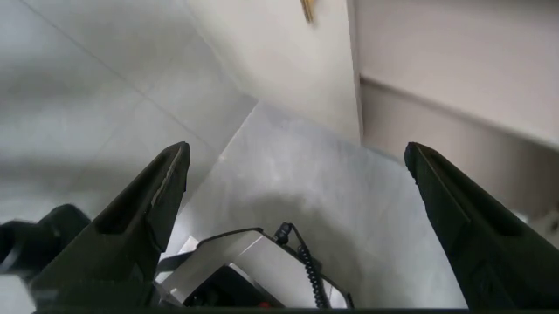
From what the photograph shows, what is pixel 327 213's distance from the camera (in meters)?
0.835

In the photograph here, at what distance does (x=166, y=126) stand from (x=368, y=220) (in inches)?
23.97

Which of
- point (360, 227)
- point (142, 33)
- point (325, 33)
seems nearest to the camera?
point (325, 33)

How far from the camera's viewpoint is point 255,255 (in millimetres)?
684

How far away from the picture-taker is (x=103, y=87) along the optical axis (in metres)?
0.590

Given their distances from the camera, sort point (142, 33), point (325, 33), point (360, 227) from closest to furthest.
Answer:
point (325, 33)
point (142, 33)
point (360, 227)

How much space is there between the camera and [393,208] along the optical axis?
0.782 meters

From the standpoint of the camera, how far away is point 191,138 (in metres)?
0.857

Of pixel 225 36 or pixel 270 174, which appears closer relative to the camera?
pixel 225 36

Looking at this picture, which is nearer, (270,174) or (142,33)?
(142,33)

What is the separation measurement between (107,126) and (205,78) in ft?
0.905

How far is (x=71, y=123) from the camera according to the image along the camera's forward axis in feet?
1.898

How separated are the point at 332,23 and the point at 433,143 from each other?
0.437m

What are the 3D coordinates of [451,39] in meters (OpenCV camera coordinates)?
(0.288, -0.195, 0.475)

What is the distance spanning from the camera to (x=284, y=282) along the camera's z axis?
0.645 meters

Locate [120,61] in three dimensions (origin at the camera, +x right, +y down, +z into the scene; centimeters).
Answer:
(-33.0, -19.6, 58.8)

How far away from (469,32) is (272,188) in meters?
0.639

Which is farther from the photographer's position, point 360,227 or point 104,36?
point 360,227

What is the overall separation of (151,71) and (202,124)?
0.776 ft

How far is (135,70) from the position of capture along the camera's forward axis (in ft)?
2.041

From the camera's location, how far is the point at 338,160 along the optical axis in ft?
2.862

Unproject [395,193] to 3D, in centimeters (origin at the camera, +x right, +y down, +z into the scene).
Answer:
(32.3, 10.4, 79.1)

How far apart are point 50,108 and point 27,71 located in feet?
0.250
